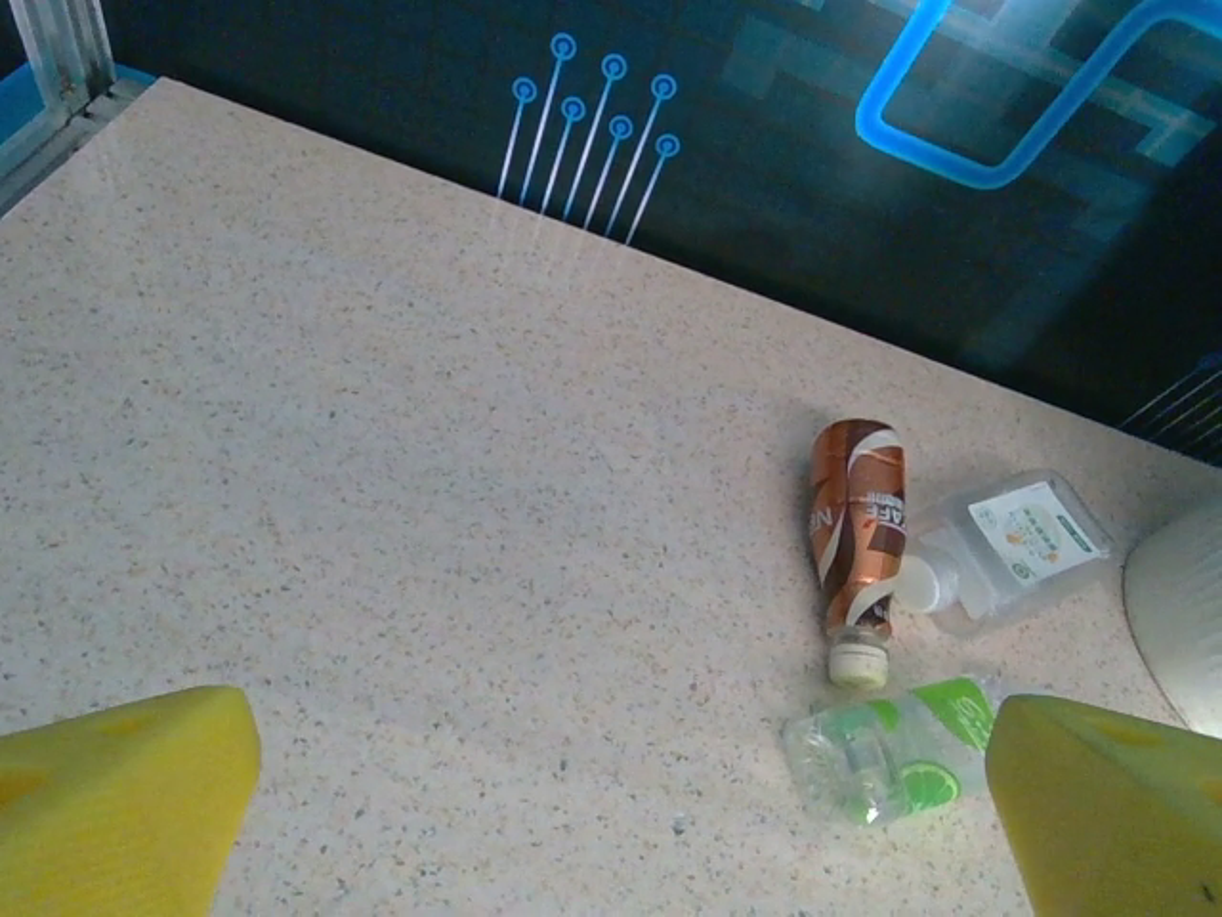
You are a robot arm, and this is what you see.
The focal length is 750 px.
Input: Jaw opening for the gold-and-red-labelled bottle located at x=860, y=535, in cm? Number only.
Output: 5.1
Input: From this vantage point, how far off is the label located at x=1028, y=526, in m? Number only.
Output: 0.488
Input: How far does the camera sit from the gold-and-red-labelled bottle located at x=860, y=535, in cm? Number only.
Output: 43.9
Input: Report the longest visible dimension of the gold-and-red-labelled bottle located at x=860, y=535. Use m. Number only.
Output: 0.165
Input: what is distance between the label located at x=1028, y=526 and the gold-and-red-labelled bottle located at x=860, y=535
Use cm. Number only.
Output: 13.7
